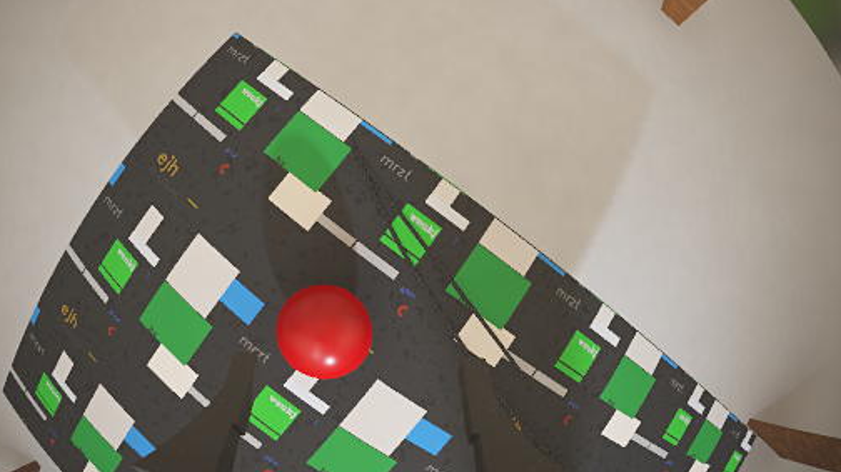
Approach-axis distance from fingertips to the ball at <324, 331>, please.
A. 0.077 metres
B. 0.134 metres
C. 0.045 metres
A
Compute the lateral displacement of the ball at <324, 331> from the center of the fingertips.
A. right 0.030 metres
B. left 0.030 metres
B
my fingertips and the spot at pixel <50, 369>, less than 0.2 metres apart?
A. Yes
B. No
B
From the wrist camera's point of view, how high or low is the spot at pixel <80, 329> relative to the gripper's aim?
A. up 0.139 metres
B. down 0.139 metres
B
